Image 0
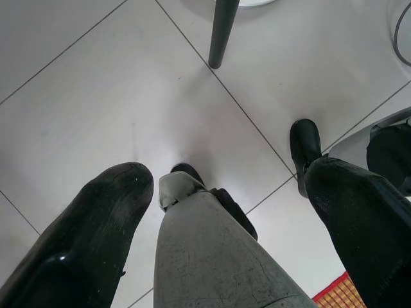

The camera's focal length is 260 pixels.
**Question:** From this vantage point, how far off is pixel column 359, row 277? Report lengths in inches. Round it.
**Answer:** 3

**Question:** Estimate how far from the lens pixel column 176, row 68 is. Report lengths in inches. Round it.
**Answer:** 24

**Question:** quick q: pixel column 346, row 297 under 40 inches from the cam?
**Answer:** yes

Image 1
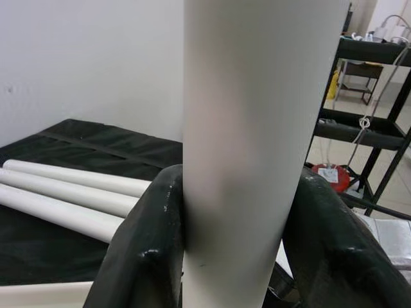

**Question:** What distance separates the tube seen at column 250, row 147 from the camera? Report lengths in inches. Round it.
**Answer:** 2

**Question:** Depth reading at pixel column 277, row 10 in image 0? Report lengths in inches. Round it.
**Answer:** 24

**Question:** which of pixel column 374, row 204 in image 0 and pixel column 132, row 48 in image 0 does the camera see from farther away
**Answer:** pixel column 132, row 48 in image 0

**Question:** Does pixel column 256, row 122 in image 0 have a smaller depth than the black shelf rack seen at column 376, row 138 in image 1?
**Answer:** yes

